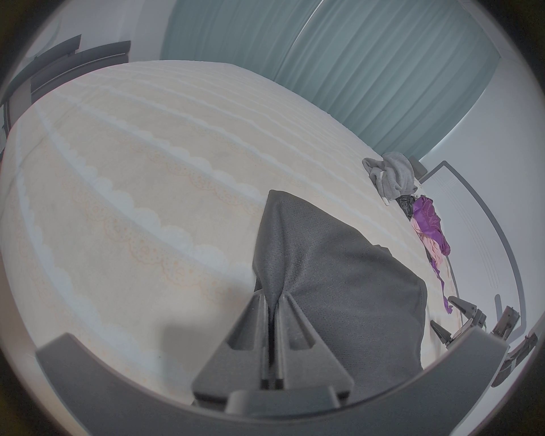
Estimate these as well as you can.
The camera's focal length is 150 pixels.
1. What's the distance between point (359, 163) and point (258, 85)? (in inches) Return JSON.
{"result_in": 21.6}
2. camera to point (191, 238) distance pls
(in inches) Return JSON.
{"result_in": 3.9}
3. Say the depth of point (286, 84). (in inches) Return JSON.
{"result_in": 42.7}
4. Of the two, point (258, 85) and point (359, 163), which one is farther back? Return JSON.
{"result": "point (258, 85)"}
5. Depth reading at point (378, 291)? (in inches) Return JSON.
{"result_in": 5.7}
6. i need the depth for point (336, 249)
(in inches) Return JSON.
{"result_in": 5.7}
